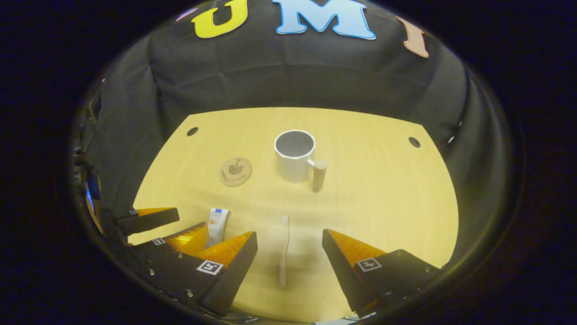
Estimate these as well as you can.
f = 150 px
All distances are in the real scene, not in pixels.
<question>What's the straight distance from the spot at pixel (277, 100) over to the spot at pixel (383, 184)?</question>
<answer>55.2 centimeters</answer>
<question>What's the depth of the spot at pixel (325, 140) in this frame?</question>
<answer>41.3 centimeters</answer>
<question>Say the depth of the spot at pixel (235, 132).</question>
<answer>45.6 centimeters</answer>
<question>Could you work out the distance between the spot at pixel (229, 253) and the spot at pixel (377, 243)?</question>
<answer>29.2 centimeters</answer>
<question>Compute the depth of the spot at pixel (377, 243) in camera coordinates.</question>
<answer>22.2 centimeters</answer>
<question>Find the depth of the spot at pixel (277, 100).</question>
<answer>57.9 centimeters</answer>
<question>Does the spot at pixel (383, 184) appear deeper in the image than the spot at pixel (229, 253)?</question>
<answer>yes</answer>
